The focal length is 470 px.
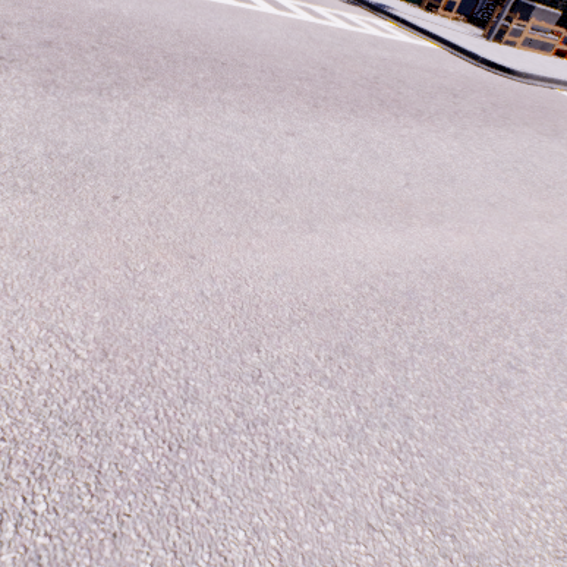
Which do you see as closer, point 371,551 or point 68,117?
point 371,551

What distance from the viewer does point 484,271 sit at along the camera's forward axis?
494cm

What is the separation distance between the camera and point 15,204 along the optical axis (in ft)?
11.2

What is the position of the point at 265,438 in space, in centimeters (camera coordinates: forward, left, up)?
(272, 11, -84)

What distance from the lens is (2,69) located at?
16.3 ft

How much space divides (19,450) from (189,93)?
524 centimetres

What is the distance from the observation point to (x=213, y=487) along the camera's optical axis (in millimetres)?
2426

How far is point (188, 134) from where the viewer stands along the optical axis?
205 inches

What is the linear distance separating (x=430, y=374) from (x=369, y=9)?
65.0ft

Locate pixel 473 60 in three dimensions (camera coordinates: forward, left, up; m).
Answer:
(15.68, -6.42, 7.61)

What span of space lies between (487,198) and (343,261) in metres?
3.29

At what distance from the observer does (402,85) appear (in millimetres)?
10173

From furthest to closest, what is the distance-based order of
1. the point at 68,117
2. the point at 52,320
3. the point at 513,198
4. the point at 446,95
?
the point at 446,95 > the point at 513,198 > the point at 68,117 > the point at 52,320

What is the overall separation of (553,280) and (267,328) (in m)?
3.54

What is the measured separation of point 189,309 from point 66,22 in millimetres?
6366

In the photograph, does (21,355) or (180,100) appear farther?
(180,100)

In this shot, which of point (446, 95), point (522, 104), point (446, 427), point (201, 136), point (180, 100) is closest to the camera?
point (446, 427)

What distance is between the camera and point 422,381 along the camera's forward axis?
11.4 feet

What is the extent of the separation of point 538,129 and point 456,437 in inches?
386

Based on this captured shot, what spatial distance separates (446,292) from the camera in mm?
4428

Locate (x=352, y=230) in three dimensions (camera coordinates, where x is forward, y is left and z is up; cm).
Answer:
(473, -67, 55)

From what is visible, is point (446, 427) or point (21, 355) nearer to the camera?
point (21, 355)

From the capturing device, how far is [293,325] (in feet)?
11.3
